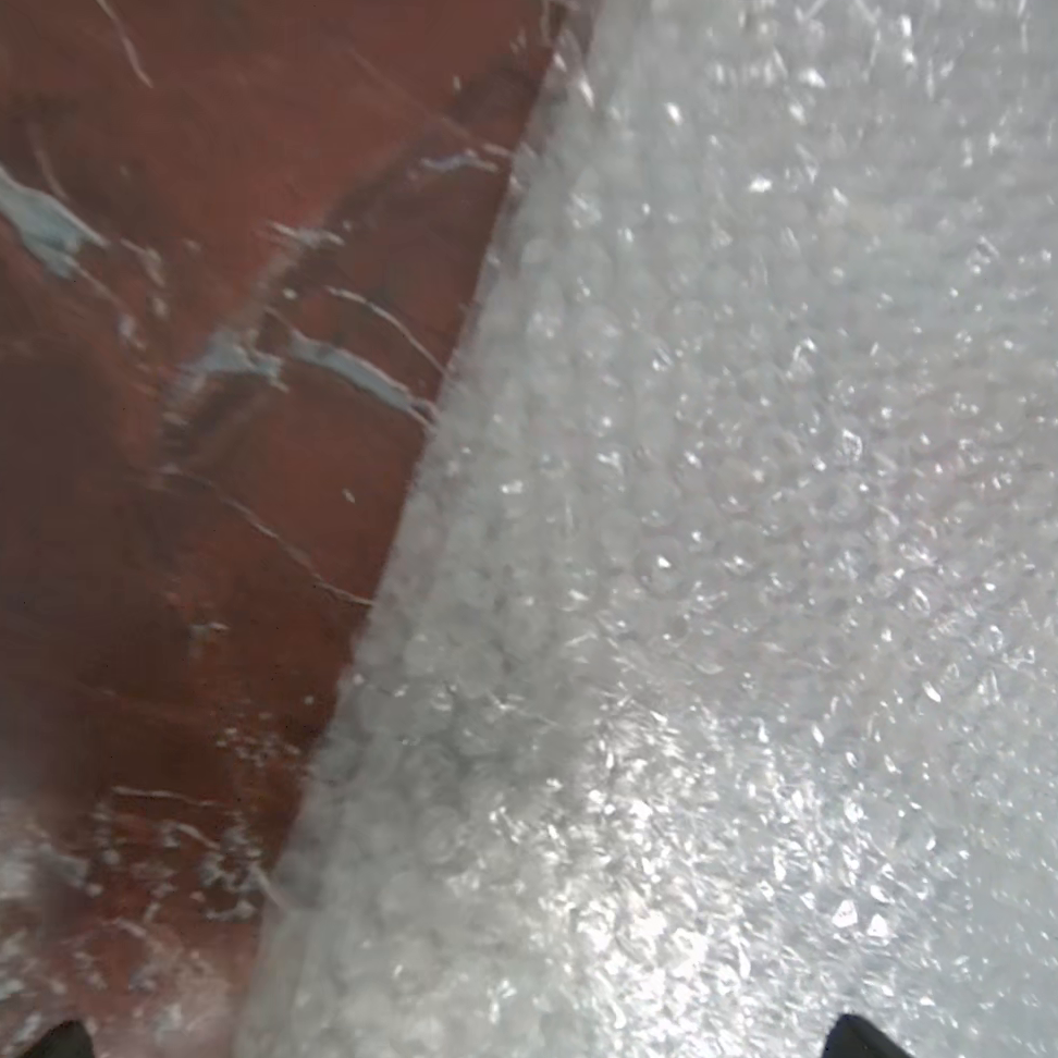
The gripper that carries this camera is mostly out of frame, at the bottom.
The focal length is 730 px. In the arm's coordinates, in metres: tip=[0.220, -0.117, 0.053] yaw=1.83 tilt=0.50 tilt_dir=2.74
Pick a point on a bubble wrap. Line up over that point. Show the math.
Bubble wrap: at (927, 656)
Going straight down, the gripper lands at: (387, 915)
Error right in the picture: about 0.121 m
Error up in the picture: about 0.039 m
Picture right, in the arm's axes = (cos(yaw), sin(yaw)) = (cos(1.83), sin(1.83)) = (-0.256, 0.967)
Picture up, in the arm's axes = (-sin(yaw), cos(yaw)) = (-0.967, -0.256)
Move = error right * picture right + error up * picture up = 0.121 * (-0.256, 0.967) + 0.039 * (-0.967, -0.256) = (-0.069, 0.107) m
New position = tip + move = (0.220, -0.117) + (-0.069, 0.107) = (0.151, -0.010) m
Distance to move = sqrt((-0.069)^2 + 0.107^2) = 0.127 m
Lined up before moving (within 0.02 m)? 0.127 >= 0.02, so no
